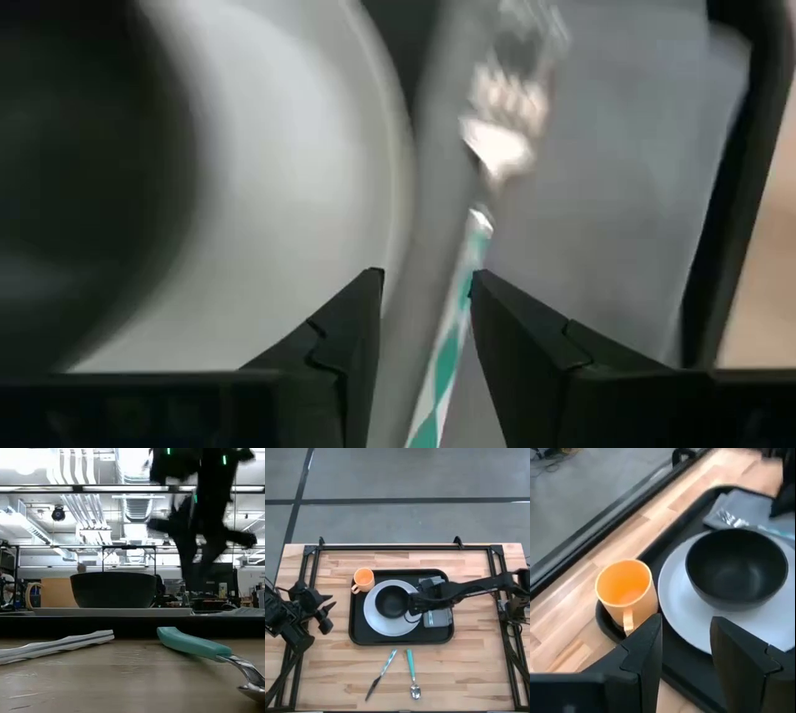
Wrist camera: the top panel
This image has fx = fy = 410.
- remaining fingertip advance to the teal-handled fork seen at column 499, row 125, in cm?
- About 7.4 cm, forward only.
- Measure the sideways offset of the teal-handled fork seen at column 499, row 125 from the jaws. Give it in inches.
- 1.2 in to the right or so.
